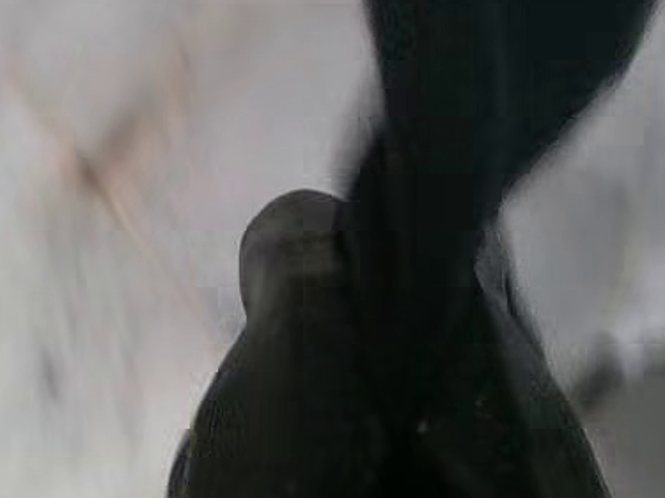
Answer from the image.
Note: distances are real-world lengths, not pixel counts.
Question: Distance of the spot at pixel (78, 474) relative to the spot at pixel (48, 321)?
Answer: 15.4 centimeters.

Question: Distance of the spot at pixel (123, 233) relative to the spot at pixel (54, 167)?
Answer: 10.2 centimeters.

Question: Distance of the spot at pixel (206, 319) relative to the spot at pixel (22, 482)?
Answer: 25.1 centimeters.

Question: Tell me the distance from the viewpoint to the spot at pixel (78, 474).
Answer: 71.6 centimeters.

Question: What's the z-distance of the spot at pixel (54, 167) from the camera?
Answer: 72.2 centimeters.

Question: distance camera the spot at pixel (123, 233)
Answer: 71.3 centimeters.

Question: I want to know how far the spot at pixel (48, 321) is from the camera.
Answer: 72.0 centimeters.

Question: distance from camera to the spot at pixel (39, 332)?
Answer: 72.1 centimeters.

